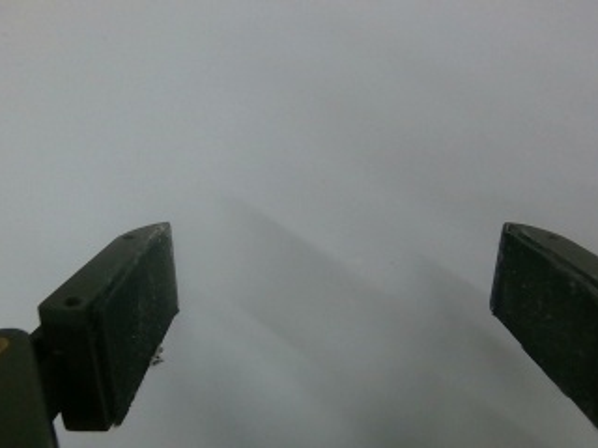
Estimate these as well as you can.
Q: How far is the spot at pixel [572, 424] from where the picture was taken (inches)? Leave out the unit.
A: 4.0
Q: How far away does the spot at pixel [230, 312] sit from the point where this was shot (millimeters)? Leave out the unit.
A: 119
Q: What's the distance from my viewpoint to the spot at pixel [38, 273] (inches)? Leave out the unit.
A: 5.1
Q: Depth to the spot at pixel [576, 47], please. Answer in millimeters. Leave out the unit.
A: 136
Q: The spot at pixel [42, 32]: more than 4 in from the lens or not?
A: yes
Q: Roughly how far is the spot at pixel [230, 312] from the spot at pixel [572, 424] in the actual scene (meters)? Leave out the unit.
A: 0.095
